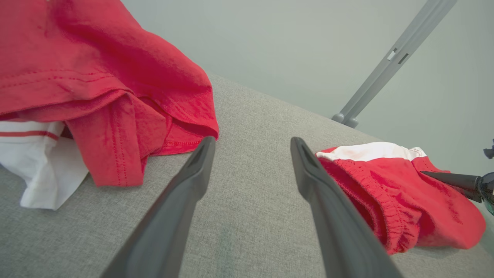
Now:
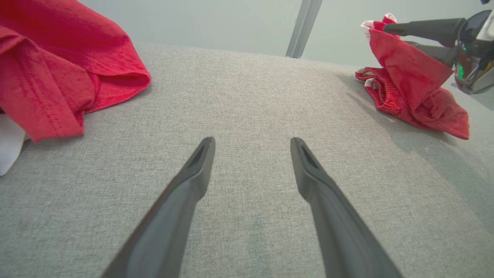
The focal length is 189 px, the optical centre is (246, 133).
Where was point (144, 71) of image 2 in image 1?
[214, 123]
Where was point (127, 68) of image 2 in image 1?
[200, 116]
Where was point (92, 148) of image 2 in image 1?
[145, 204]
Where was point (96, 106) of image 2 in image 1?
[161, 151]
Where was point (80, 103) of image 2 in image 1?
[149, 151]
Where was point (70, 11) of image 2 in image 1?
[171, 60]
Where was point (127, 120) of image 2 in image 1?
hidden
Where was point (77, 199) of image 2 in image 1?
hidden
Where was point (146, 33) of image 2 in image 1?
[215, 56]
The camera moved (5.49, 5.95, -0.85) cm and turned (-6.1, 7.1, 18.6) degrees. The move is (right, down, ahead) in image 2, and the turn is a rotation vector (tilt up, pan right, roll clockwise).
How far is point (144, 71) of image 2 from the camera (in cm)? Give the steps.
Same point in image 1: (214, 123)
Lens distortion: small
Corrected for the turn = (214, 123) rotated by (6.1, -7.1, -18.6) degrees = (184, 117)
Parallax in y = 117 - 71 = 46 px
Pixels from centre = 117 - 133 = -16 px
Depth = (focal length * move down - pixels from centre * move ahead) / parallax = (189 * 5.95 - (-16) * (-0.85)) / 46 = (1124.55 - 13.6) / 46 = 1110.95 / 46 = 24.2 cm
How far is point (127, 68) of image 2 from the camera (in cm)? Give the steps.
Same point in image 1: (200, 116)
Lens distortion: small
Corrected for the turn = (200, 116) rotated by (6.1, -7.1, -18.6) degrees = (167, 115)
Parallax in y = 115 - 68 = 47 px
Pixels from centre = 115 - 133 = -18 px
Depth = (focal length * move down - pixels from centre * move ahead) / parallax = (189 * 5.95 - (-18) * (-0.85)) / 47 = (1124.55 - 15.3) / 47 = 1109.25 / 47 = 23.6 cm
